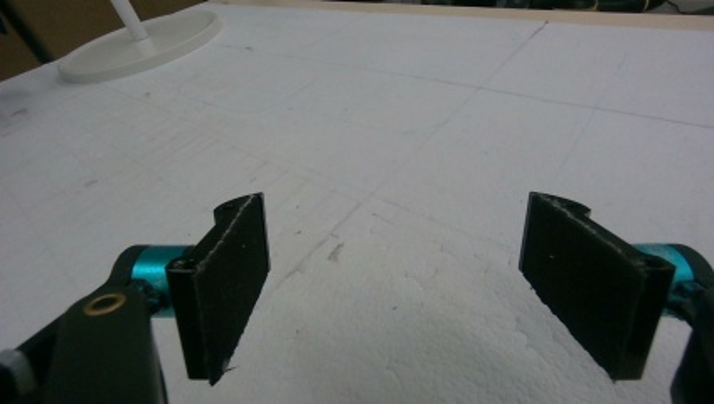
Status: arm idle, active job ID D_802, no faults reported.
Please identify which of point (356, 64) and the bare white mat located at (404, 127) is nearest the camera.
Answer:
bare white mat located at (404, 127)
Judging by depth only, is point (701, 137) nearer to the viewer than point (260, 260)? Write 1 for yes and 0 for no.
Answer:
0
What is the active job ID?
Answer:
D_802
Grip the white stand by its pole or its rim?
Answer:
Pole
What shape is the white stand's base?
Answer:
Round and flat
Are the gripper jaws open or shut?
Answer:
Wide open
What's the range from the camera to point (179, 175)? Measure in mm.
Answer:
240
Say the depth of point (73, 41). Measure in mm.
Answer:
1418
